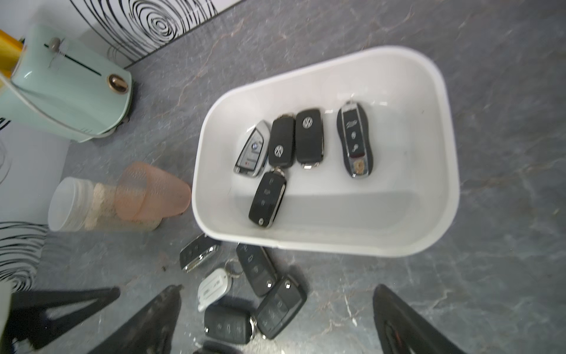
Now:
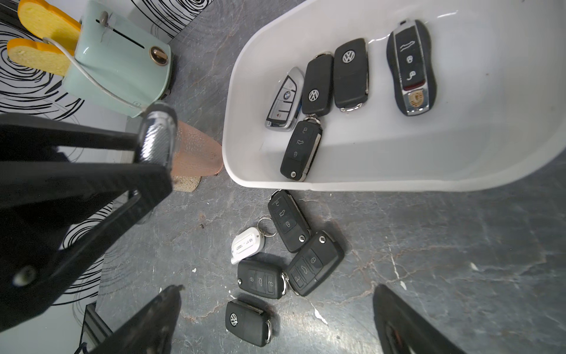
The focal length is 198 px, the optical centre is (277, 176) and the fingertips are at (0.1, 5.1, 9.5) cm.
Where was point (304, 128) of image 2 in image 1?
[270, 179]
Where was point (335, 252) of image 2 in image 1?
[299, 296]
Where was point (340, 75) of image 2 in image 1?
[301, 137]
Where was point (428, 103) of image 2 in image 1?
[367, 171]
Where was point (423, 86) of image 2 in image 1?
[363, 157]
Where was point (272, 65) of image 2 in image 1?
[241, 116]
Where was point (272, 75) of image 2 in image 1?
[241, 124]
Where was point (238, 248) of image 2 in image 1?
[205, 293]
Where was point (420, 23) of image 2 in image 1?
[360, 106]
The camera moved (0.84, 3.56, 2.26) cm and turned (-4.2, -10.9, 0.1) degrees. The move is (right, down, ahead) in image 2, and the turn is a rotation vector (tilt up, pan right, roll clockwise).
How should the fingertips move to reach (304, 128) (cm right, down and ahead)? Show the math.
Match in image 1: (270, 179)
Lens distortion: small, but non-square pixels can throw off triangulation
Estimated depth ≈ 22.2 cm
Right of the camera ≈ 3.0 cm
Down from the camera ≈ -5.0 cm
From the fingertips = (right, down, depth) - fingertips = (3.0, -5.0, 22.2) - (0.1, 5.1, 9.5) = (2.9, -10.1, 12.7) cm
Between the fingers? no
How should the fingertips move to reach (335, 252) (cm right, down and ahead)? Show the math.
Match in image 1: (299, 296)
Lens distortion: small, but non-square pixels can throw off triangulation
Estimated depth ≈ 18.3 cm
Right of the camera ≈ 5.4 cm
Down from the camera ≈ 6.5 cm
From the fingertips = (right, down, depth) - fingertips = (5.4, 6.5, 18.3) - (0.1, 5.1, 9.5) = (5.3, 1.4, 8.8) cm
Between the fingers? no
